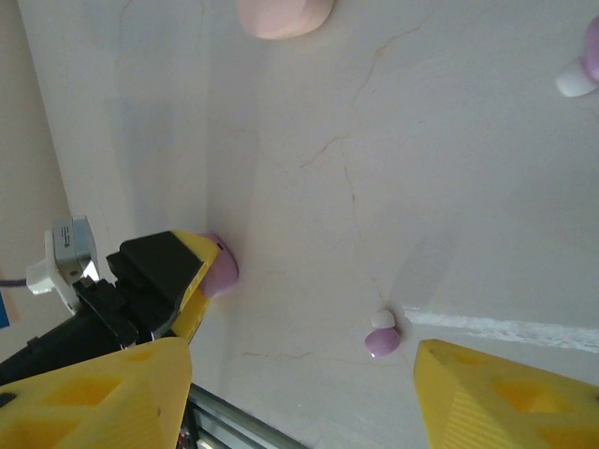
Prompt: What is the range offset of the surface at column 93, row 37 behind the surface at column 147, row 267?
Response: ~19.0 cm

